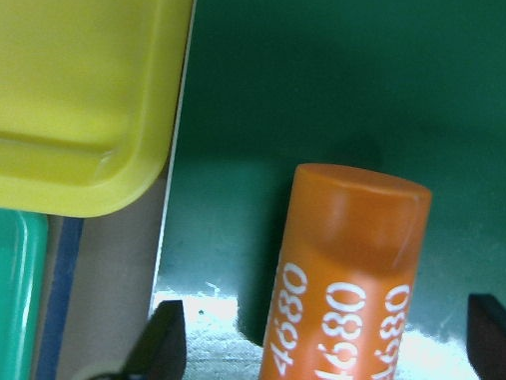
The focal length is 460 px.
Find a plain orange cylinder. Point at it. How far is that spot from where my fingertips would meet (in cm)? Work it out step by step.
Where the fingertips would meet: pixel (323, 310), depth ≈ 16.0 cm
Plain orange cylinder: pixel (356, 220), depth ≈ 13.1 cm
Ahead = object depth − fingertip depth = 13.1 − 16.0 = -2.9 cm
Right of the fingertips ≈ 0.8 cm
Down from the fingertips ≈ -3.6 cm
Straight-line distance = √(ahead² + right² + down²) = √((-2.9)² + 0.8² + (-3.6)²) = 4.7 cm
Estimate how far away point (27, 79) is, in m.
0.212
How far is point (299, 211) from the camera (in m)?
0.140
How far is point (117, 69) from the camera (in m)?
0.217
